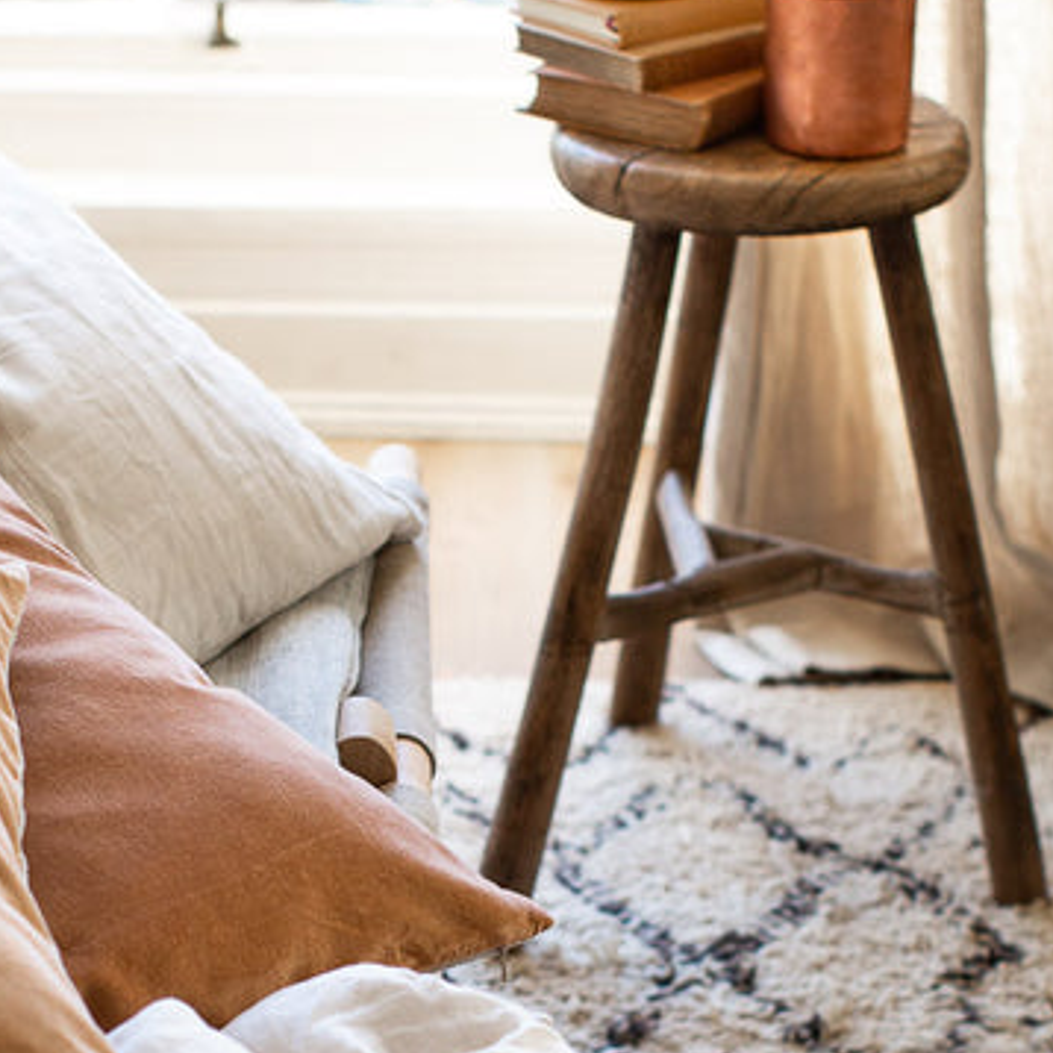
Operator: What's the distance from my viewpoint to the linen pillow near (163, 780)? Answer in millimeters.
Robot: 2096
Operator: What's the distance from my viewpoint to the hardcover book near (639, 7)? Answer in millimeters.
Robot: 2690
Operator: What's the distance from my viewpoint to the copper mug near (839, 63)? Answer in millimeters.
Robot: 2636
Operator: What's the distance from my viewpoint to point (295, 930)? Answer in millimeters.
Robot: 2065
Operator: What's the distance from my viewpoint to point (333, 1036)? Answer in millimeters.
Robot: 2004
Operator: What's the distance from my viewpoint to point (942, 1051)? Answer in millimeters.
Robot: 2693
